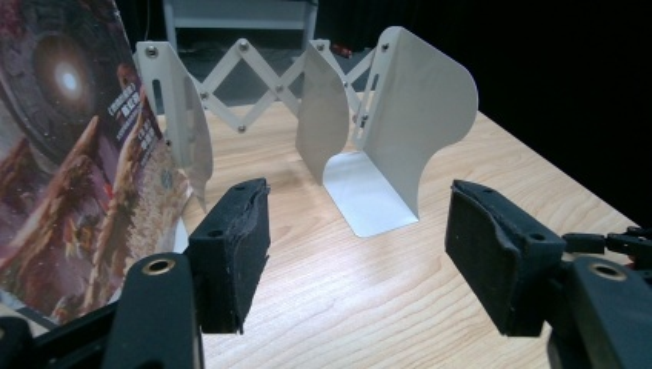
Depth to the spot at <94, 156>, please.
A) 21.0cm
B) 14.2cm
A
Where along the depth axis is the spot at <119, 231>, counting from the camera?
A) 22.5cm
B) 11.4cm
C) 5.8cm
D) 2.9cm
A
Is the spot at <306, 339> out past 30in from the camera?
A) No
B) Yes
A
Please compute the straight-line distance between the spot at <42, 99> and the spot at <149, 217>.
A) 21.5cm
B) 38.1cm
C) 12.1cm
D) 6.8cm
C
